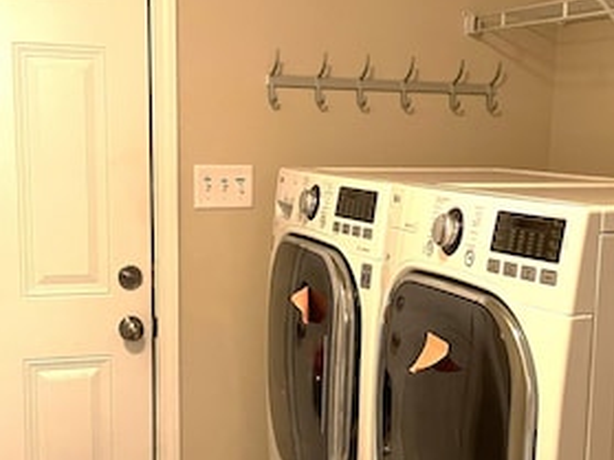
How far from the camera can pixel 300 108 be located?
2.83 meters

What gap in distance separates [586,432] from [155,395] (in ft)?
5.24

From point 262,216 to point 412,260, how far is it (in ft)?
3.43

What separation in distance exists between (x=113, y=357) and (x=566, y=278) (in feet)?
5.32

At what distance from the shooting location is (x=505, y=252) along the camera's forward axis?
1.55 meters

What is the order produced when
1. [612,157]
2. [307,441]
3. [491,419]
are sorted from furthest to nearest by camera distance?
[612,157] > [307,441] > [491,419]

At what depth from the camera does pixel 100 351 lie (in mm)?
2740

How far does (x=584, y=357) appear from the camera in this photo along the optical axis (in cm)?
142

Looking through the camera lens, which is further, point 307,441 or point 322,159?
point 322,159

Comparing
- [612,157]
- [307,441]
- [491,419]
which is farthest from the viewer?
[612,157]

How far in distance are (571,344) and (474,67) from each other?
1.69 m

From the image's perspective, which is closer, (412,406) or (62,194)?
(412,406)

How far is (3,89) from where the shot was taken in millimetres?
2585

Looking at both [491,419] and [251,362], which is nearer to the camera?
[491,419]

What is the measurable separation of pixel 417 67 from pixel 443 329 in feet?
4.50

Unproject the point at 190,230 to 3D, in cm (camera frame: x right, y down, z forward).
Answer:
(-31, 0, 276)

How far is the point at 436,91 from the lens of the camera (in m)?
2.94

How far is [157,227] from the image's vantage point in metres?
2.74

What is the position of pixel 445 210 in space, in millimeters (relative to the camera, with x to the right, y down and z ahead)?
(233, -32, 1727)

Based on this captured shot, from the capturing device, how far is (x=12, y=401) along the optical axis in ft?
8.78

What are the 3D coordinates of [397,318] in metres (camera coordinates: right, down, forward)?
(0.16, 0.16, 1.87)

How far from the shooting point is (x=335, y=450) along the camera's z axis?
2.12 meters

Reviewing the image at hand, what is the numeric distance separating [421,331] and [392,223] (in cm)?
25
